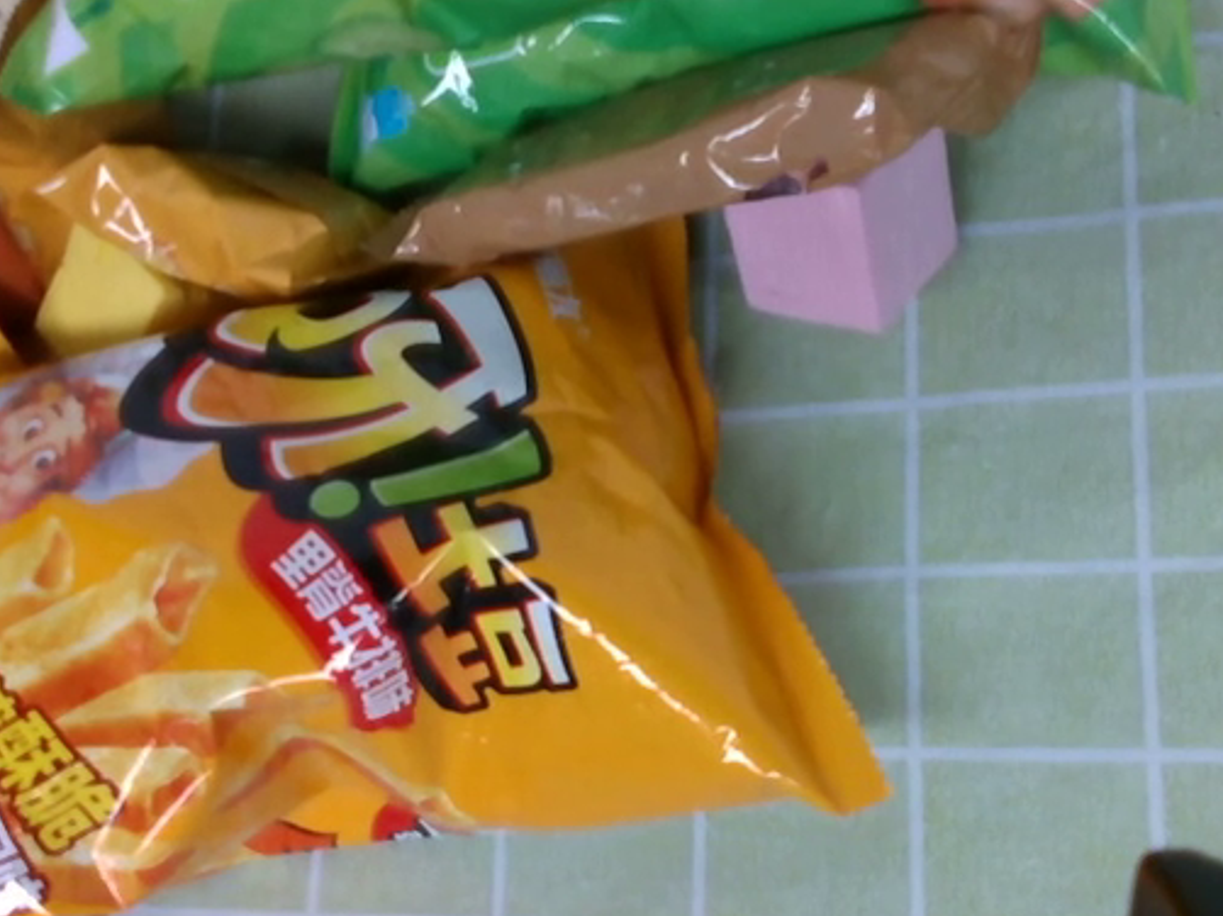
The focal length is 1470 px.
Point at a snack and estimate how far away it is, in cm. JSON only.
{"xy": [354, 568], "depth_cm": 27.7}
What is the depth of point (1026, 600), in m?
0.322
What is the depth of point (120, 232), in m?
0.348
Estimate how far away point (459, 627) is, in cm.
28.1
